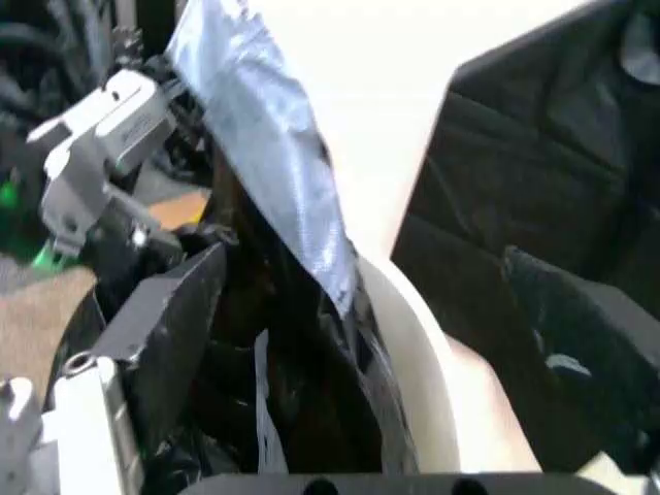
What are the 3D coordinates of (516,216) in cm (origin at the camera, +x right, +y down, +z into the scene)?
(20.8, -2.7, 36.5)

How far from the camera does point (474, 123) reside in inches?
14.05

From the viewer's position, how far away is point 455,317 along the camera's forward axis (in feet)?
1.481

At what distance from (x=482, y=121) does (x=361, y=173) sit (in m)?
0.225

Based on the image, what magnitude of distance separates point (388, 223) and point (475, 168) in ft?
0.584

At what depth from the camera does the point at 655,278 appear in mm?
289

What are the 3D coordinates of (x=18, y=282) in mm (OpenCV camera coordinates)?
(-525, 42, 571)

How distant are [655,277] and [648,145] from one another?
86mm

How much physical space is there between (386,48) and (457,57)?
10.7cm

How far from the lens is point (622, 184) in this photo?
0.988ft

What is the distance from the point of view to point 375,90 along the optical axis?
50.3cm

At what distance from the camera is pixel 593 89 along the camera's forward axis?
0.984 ft

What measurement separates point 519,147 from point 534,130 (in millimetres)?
18

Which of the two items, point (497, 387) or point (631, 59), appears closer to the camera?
point (631, 59)

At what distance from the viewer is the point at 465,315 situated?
0.444 meters

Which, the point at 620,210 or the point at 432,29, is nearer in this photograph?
the point at 620,210

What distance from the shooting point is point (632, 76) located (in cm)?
28.6

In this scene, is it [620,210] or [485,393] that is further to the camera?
[485,393]

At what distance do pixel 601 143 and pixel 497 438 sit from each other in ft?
1.060

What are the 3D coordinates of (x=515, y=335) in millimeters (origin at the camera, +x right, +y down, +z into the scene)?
(232, 79, 408)

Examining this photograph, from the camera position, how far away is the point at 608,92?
29.6 centimetres
